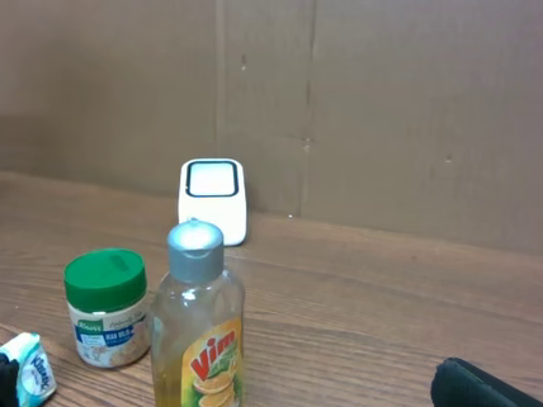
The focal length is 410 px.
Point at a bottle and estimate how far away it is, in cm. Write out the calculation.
Position in the image: (197, 310)
Endpoints: (151, 337), (241, 337)
Size in the image = 241 - 151 = 90 px
Physical size ~ 5.4 cm
Depth = focal length * physical size / size in the image = 410 * 5.4 / 90 = 24.6 cm
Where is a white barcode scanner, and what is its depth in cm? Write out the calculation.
Position in the image: (211, 181)
Endpoints: (179, 202), (245, 202)
Size in the image = 245 - 179 = 66 px
Physical size ~ 8.8 cm
Depth = focal length * physical size / size in the image = 410 * 8.8 / 66 = 54.7 cm
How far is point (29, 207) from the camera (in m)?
0.694
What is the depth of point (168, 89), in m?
0.670
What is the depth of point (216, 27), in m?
0.599
